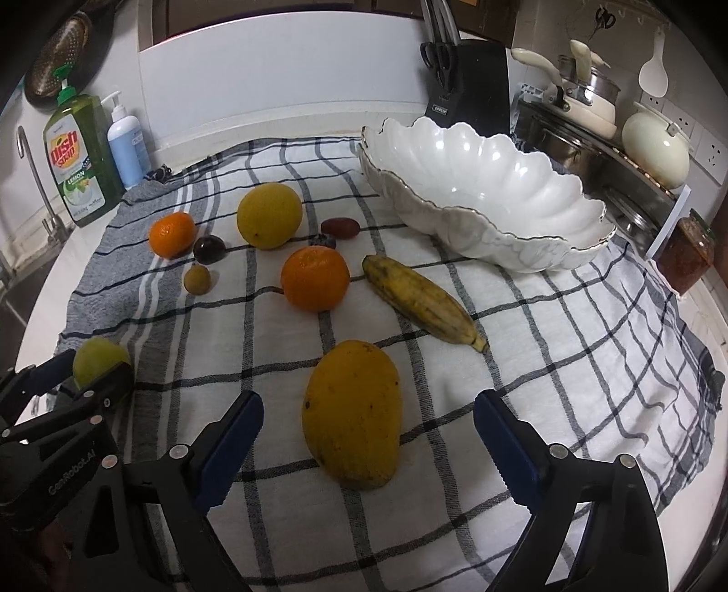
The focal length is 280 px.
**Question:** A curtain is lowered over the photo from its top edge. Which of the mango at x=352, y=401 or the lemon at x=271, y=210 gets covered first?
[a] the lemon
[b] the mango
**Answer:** a

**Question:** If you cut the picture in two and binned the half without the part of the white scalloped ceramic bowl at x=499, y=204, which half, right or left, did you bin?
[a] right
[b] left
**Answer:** b

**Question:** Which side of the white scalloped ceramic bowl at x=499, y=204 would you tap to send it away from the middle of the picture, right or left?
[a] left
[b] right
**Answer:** a

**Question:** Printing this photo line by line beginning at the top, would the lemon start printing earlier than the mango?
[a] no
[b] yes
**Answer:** b

